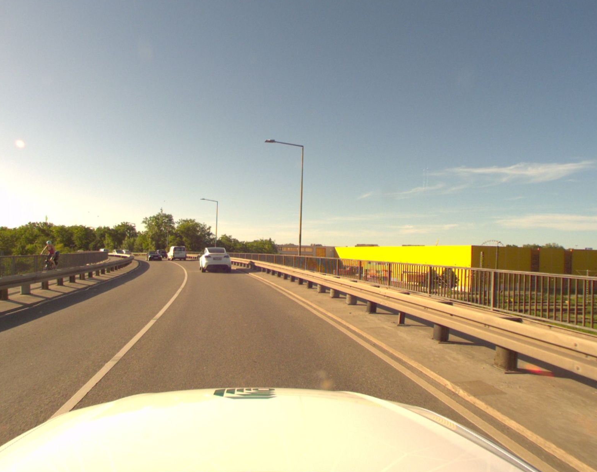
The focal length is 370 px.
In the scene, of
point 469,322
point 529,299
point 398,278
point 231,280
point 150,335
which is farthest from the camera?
point 231,280

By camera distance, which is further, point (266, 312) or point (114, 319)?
point (266, 312)

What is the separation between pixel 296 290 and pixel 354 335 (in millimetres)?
6548

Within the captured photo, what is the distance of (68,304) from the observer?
9.83 m

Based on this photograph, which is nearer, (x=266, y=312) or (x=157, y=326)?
(x=157, y=326)

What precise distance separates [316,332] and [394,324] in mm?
1503

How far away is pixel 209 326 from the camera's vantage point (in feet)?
23.2

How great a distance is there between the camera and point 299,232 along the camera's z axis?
84.7ft

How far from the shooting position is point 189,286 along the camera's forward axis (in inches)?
567

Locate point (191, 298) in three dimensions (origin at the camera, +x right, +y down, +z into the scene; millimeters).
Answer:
(-3317, 1885, 11065)

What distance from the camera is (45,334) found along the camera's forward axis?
19.9ft

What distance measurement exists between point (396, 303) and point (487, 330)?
7.49ft

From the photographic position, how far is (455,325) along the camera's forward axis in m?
5.26

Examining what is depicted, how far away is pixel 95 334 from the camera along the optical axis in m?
6.22

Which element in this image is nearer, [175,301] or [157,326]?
[157,326]

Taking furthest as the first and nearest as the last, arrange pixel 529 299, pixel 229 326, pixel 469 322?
pixel 529 299, pixel 229 326, pixel 469 322

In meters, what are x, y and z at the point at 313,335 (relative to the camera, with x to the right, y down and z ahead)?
(0.22, 1.72, 6.59)

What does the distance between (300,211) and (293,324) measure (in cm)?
1860

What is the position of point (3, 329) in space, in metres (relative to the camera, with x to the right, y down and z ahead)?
(-5.78, 1.80, 6.46)

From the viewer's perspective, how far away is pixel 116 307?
9.20m

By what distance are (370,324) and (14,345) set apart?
6.15 meters

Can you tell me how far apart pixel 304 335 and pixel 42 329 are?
5056 millimetres

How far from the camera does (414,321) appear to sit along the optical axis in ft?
24.9
